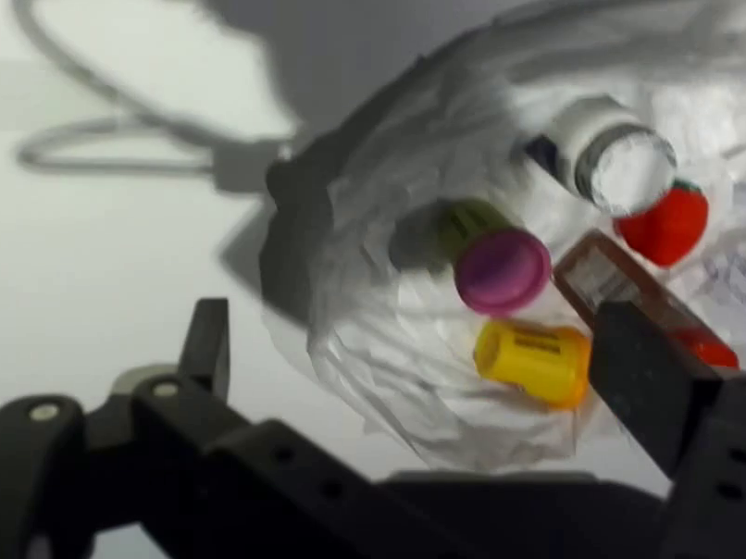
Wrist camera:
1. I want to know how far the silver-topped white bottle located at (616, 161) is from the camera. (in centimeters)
30.1 cm
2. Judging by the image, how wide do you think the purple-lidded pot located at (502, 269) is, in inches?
2.0 in
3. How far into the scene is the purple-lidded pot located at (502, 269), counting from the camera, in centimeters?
35.7 cm
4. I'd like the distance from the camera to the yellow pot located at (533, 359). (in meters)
0.408 m
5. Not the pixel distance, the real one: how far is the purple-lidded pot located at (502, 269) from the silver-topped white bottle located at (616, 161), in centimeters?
8.3 cm
